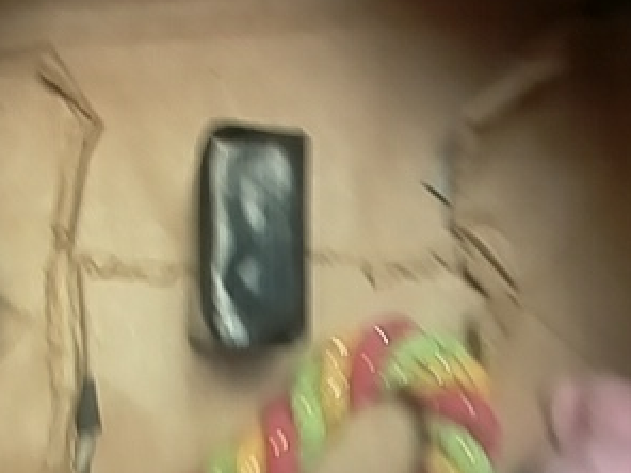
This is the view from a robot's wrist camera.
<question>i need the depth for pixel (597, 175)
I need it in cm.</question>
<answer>~20.7 cm</answer>
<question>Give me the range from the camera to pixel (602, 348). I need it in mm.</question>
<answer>~196 mm</answer>
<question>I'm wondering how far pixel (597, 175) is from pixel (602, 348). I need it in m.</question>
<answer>~0.047 m</answer>
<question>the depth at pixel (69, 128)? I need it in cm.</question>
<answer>~18.3 cm</answer>
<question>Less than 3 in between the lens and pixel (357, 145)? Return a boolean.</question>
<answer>false</answer>
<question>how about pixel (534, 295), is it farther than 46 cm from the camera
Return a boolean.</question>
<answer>false</answer>
